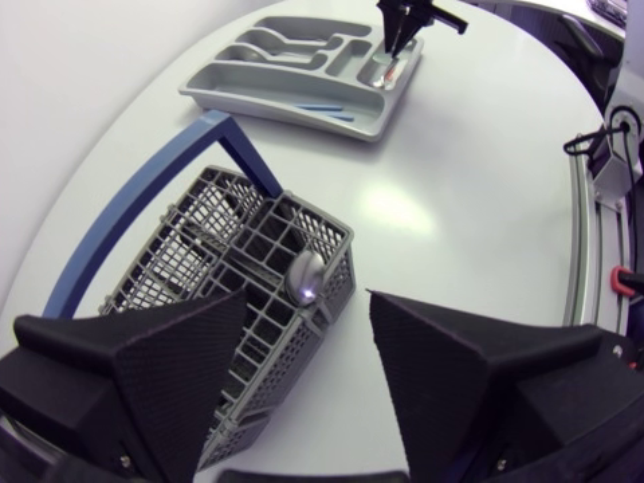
| extra depth of point (x=537, y=294) over the metal spoon @ (x=305, y=274) (millimeters) | 91 |
| Euclidean point (x=324, y=348)–the metal spoon @ (x=305, y=274) (millimeters) | 140 |
| point (x=145, y=191) camera depth (millimeters) | 123 |
| camera range to point (x=101, y=185) (millimeters) | 452 |
| depth offset point (x=287, y=431) relative to point (x=125, y=203) (millimeters) | 137 |
| viewer distance to point (x=324, y=348) (millimeters) | 288 |
| point (x=231, y=102) observed depth (millimeters) | 410 |
